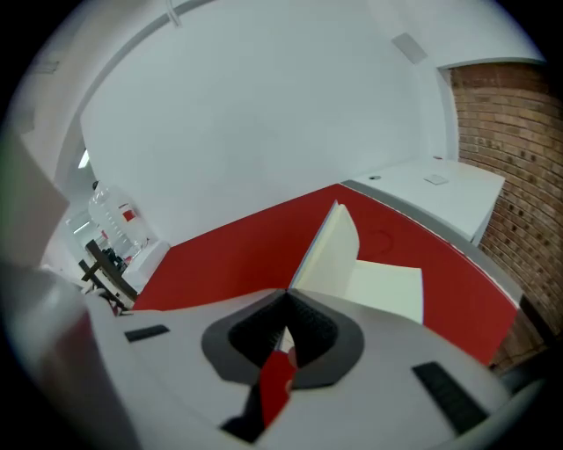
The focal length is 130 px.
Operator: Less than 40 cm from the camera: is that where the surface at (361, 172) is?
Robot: no
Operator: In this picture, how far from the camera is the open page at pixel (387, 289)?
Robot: 19.0 cm
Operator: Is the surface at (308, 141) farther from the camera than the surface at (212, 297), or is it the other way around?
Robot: the surface at (308, 141)
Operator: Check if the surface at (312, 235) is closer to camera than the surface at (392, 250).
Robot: no
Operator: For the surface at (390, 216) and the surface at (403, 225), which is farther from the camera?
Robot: the surface at (390, 216)
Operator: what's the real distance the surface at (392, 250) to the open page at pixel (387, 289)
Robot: 10.7 cm
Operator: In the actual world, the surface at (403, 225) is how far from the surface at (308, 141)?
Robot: 53.4 cm
